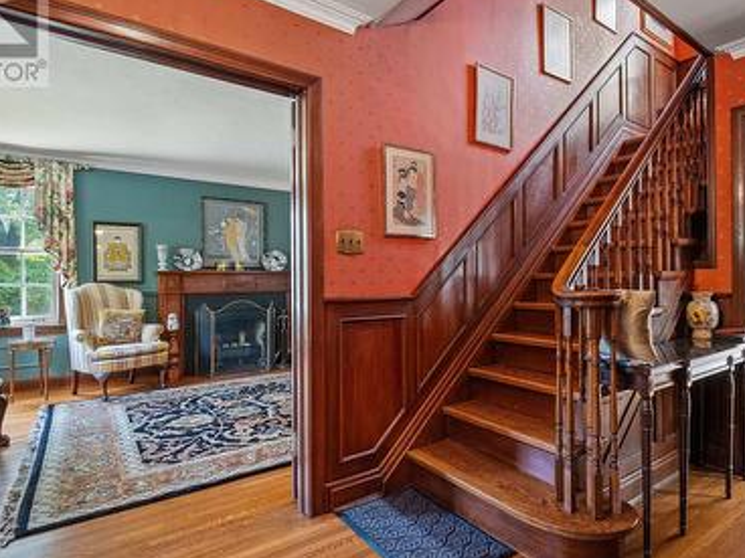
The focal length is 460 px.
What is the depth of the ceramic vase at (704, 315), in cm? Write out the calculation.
Opposite edges: (702, 291), (702, 347)
Actual size ≈ 30.9 cm
Size in pixels = 347 − 291 = 56 px
Depth = focal length × actual size / size in pixels = 460 × 30.9 / 56 = 253.8 cm
